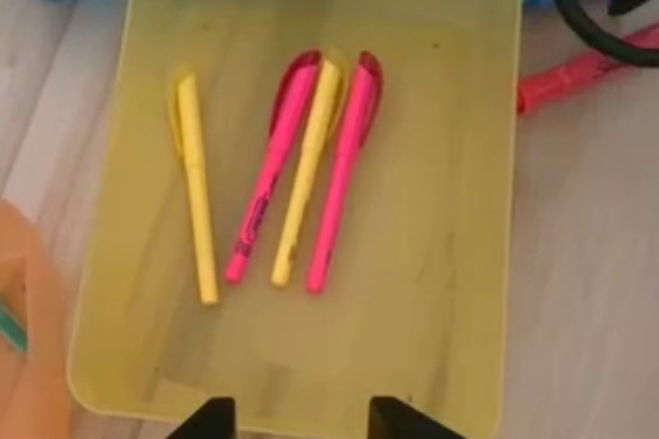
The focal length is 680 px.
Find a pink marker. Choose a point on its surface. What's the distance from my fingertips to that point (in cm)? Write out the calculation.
Where the fingertips would meet: pixel (307, 434), depth ≈ 11.0 cm
Pink marker: pixel (303, 74), depth ≈ 37.3 cm
Ahead = object depth - fingertip depth = 37.3 - 11.0 = 26.3 cm
Right of the fingertips ≈ 2.2 cm
Down from the fingertips ≈ -15.1 cm
Distance = √(ahead² + right² + down²) = √(26.3² + 2.2² + (-15.1)²) = 30.4 cm
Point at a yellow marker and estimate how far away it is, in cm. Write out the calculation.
Pixel: (185, 112)
Opposite edges: (181, 79), (205, 303)
Size in the image = √((205 - 181)² + (303 - 79)²) = 225 px
Physical size ≈ 12.7 cm
Distance from the camera = focal length × physical size / size in the image = 680 × 12.7 / 225 = 38.4 cm
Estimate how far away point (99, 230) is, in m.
0.35
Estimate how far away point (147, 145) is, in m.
0.38
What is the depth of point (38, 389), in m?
0.36
